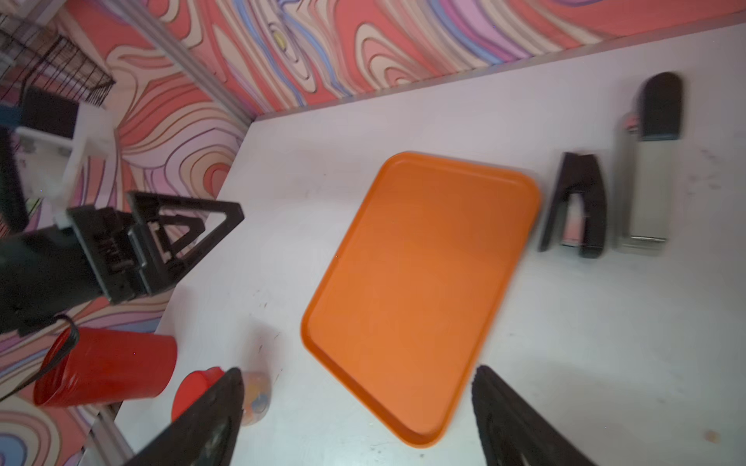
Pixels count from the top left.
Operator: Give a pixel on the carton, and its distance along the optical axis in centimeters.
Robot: not in view
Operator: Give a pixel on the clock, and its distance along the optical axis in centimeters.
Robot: not in the image
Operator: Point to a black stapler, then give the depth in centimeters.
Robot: column 577, row 206, 26 centimeters
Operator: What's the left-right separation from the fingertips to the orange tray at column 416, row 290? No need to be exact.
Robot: right by 7 centimeters
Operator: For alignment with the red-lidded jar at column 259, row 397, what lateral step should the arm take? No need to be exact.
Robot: left by 14 centimeters
